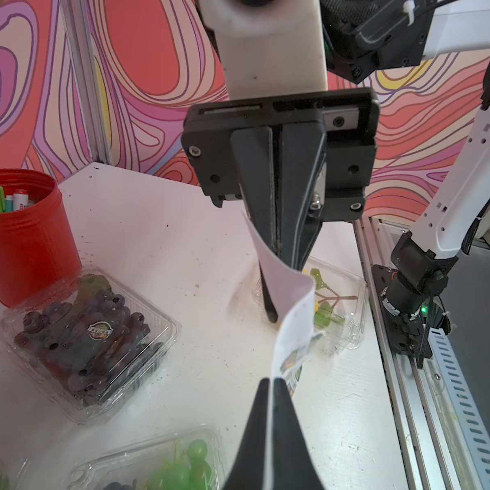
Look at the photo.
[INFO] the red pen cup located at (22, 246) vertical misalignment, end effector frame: Down by 2.8 in
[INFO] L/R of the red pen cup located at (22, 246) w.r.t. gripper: Left
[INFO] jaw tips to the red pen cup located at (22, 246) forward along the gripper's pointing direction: 9.3 in
